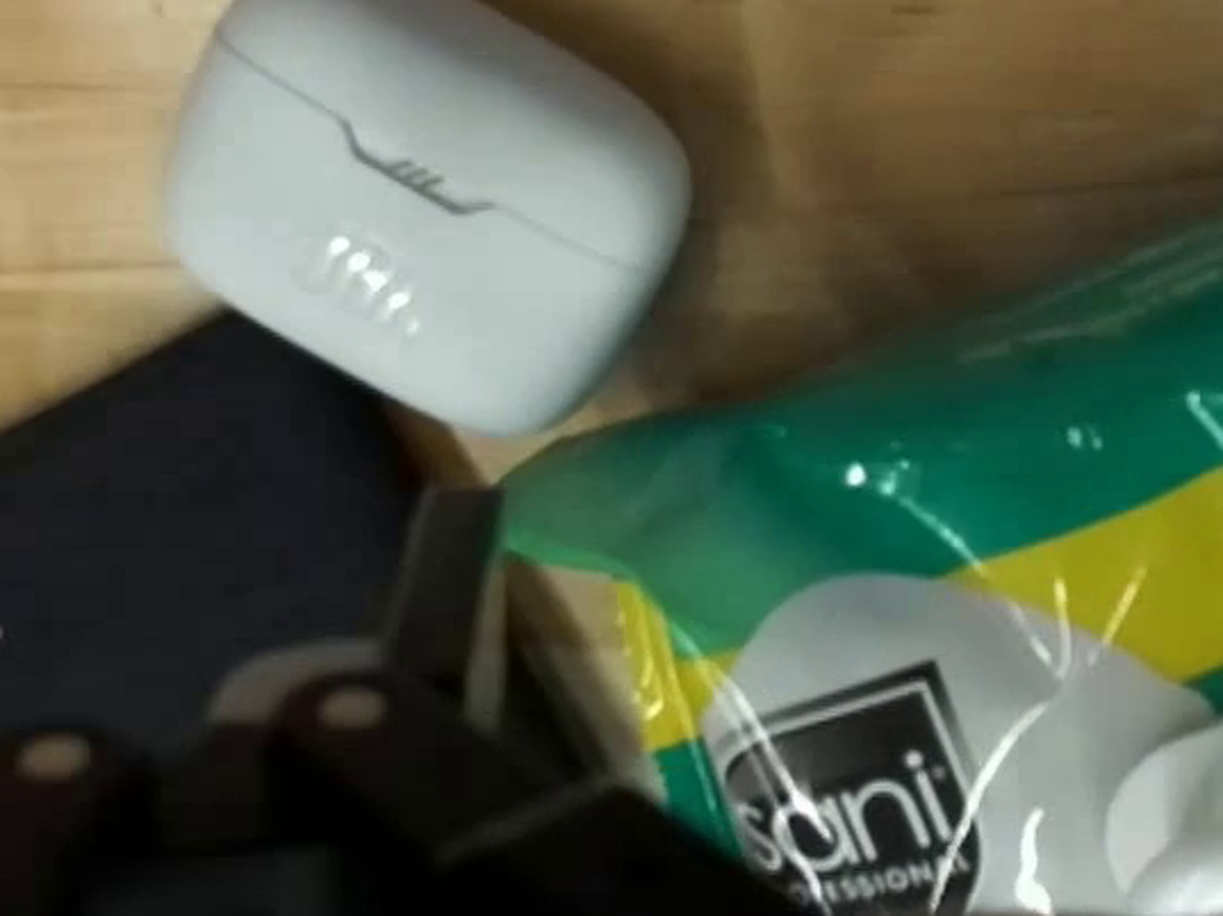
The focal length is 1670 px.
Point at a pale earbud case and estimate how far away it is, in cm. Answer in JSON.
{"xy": [427, 181], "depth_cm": 19.7}
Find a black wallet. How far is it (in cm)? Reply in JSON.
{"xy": [162, 534], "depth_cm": 23.3}
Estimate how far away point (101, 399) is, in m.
0.231
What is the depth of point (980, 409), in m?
0.173
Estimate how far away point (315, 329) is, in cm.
20.6
